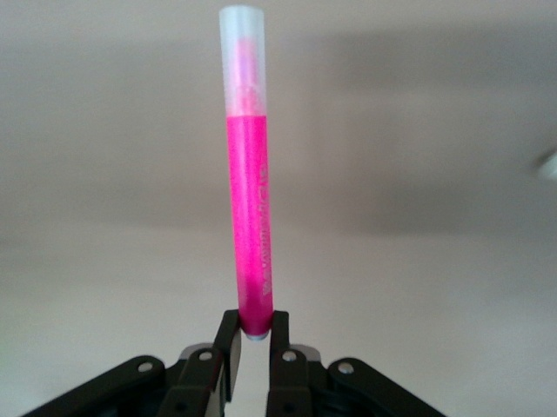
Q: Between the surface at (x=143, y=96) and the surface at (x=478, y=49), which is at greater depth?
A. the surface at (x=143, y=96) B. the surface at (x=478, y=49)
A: A
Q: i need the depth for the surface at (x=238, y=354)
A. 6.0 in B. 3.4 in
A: A
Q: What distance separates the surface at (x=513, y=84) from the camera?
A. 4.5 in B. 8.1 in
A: B
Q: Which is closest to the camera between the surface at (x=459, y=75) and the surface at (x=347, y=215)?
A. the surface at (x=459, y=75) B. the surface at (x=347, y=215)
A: A
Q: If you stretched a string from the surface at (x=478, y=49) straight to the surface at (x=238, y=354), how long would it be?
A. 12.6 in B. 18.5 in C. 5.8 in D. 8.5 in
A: D
